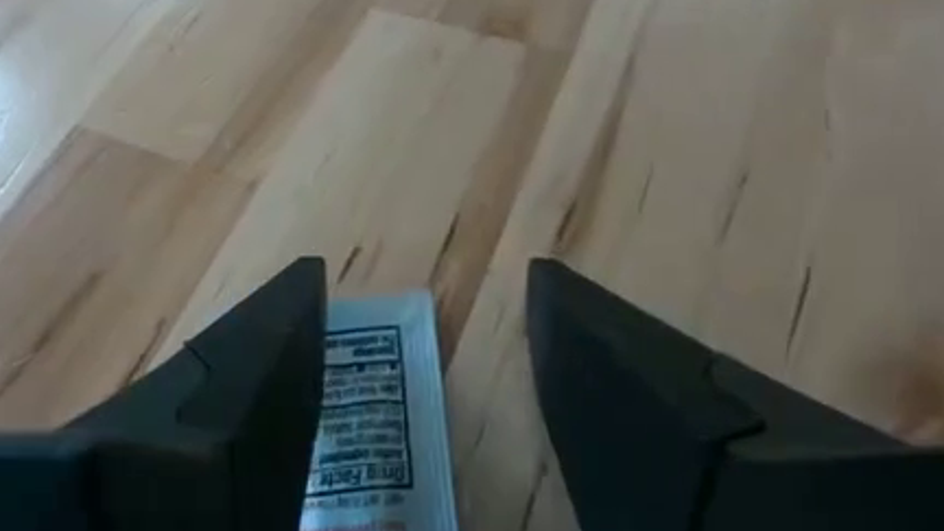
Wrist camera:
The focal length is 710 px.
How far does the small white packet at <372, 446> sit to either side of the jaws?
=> 1.0 cm to the left
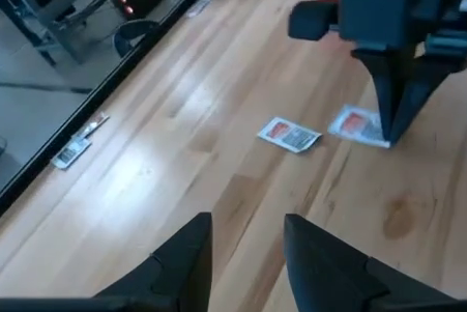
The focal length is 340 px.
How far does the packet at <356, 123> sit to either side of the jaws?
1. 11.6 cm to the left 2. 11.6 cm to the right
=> 2
